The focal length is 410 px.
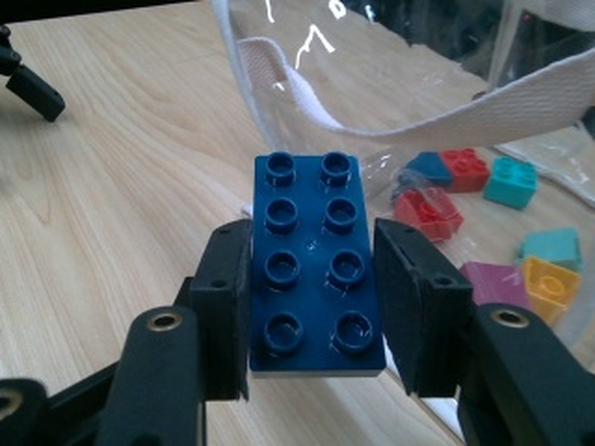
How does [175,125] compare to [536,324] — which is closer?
[536,324]

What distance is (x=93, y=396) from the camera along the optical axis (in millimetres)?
61

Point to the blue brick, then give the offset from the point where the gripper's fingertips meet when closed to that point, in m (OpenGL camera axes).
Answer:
(311, 261), offset (0.000, -0.003, 0.006)

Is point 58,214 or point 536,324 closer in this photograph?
point 536,324

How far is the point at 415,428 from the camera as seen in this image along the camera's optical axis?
192mm

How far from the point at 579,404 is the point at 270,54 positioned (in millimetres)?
187

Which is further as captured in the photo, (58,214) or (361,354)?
(58,214)

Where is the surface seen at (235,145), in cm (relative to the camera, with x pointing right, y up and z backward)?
(-5.1, 6.2, -32.5)

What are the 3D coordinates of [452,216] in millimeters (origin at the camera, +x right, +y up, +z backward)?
(102, 4, -271)

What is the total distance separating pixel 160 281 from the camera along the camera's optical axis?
227mm

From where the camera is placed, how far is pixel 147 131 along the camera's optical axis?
324 mm

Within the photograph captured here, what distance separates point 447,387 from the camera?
0.077 meters

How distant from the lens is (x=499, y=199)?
1.031 ft

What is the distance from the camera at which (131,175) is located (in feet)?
0.932

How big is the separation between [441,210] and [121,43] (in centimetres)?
37.2

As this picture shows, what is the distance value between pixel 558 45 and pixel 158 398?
0.321 metres

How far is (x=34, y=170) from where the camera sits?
275 mm

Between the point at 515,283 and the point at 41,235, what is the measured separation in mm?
275
